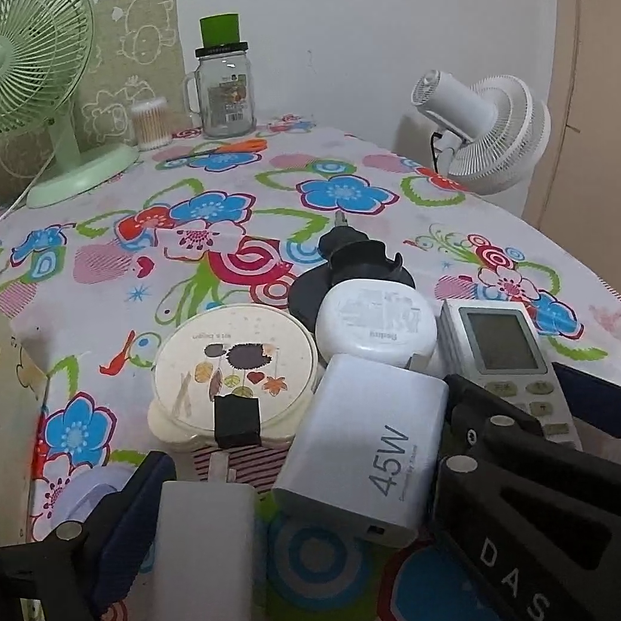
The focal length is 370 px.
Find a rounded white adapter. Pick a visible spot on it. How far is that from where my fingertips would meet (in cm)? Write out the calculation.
Where the fingertips would meet: pixel (299, 452), depth ~ 13.1 cm
Rounded white adapter: pixel (377, 322), depth ~ 14.8 cm
Ahead = object depth - fingertip depth = 14.8 - 13.1 = 1.7 cm
Right of the fingertips ~ 3.2 cm
Down from the fingertips ~ -4.9 cm
Straight-line distance = sqrt(ahead**2 + right**2 + down**2) = sqrt(1.7**2 + 3.2**2 + (-4.9)**2) = 6.1 cm
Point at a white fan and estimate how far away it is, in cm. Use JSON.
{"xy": [488, 119], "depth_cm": 52.3}
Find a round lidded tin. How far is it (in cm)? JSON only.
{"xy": [234, 364], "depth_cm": 15.3}
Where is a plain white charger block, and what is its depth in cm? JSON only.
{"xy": [204, 561], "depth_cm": 7.6}
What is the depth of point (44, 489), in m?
0.12
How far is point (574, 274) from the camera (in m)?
0.21
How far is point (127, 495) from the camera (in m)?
0.08
